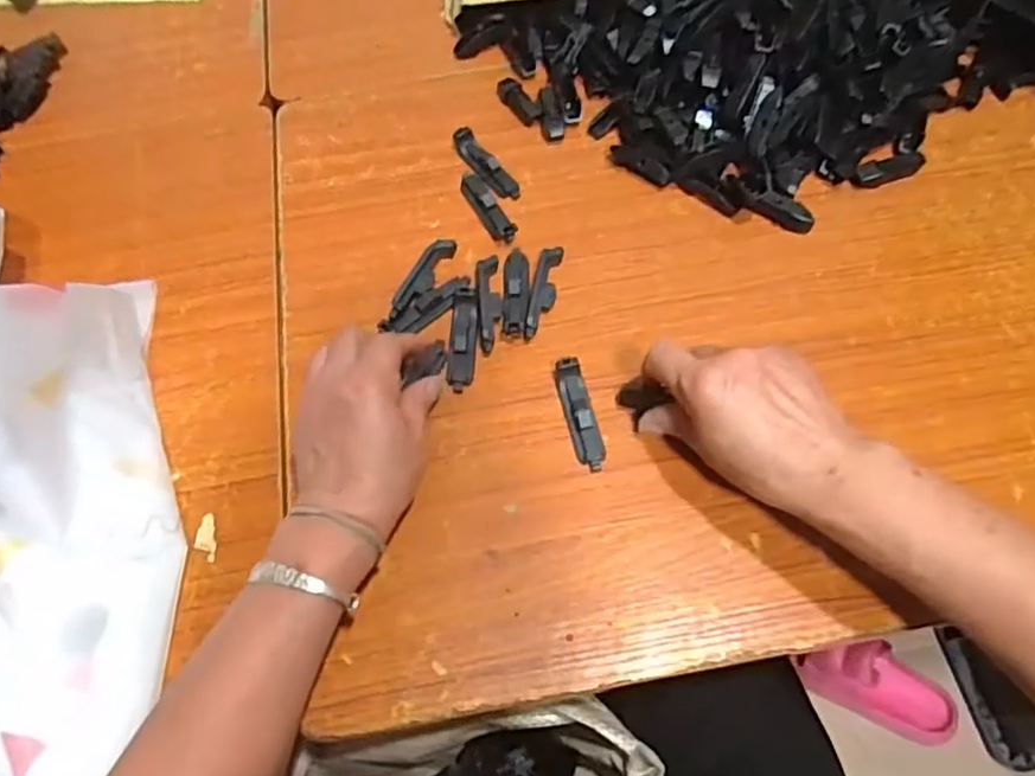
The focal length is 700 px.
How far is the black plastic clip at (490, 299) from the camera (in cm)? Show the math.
Edge pixels: (485, 258), (490, 353)
True span ≈ 6.6 cm
Span in the image = sqrt((490 - 485)^2 + (353 - 258)^2) = 95 px
Distance = focal length * true span / span in the image = 700 * 6.6 / 95 = 48.6 cm
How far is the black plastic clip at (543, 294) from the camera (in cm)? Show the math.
Edge pixels: (551, 247), (534, 337)
True span ≈ 6.5 cm
Span in the image = sqrt((551 - 534)^2 + (337 - 247)^2) = 92 px
Distance = focal length * true span / span in the image = 700 * 6.5 / 92 = 49.5 cm
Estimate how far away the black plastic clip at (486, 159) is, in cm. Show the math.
Edge pixels: (455, 131), (515, 199)
True span ≈ 7.2 cm
Span in the image = sqrt((515 - 455)^2 + (199 - 131)^2) = 91 px
Distance = focal length * true span / span in the image = 700 * 7.2 / 91 = 55.4 cm
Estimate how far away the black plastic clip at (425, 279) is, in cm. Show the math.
Edge pixels: (448, 239), (387, 329)
True span ≈ 7.8 cm
Span in the image = sqrt((448 - 387)^2 + (329 - 239)^2) = 109 px
Distance = focal length * true span / span in the image = 700 * 7.8 / 109 = 50.1 cm
